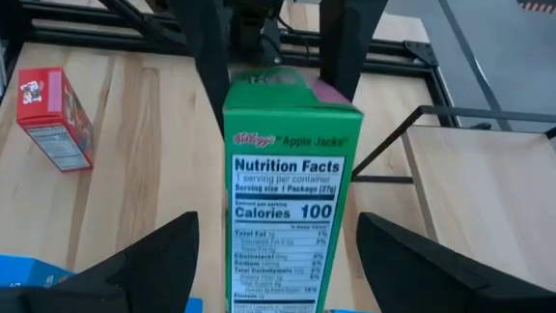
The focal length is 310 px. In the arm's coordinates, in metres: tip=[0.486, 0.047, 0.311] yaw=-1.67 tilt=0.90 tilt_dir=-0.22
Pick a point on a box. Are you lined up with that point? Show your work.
Box: pixel (290, 229)
Where the gripper would land if it went straight down: (280, 227)
Gap right in the image ≈ 0.004 m
Gap up in the image ≈ 0.000 m
Image right, in the arm's axes = (cos(yaw), sin(yaw)) = (cos(-1.67), sin(-1.67)) = (-0.099, -0.995)
Image up, in the arm's axes = (-sin(yaw), cos(yaw)) = (0.995, -0.099)
Move = gap right × image right + gap up × image up = 0.004 × (-0.099, -0.995) + 0.000 × (0.995, -0.099) = (0.000, -0.004) m
Goal = tip + move = (0.486, 0.047) + (0.000, -0.004) = (0.486, 0.043) m
Length of the move = √(0.000² + (-0.004)²) = 0.004 m
Lined up (within 0.02 m)? 0.004 < 0.02, so yes
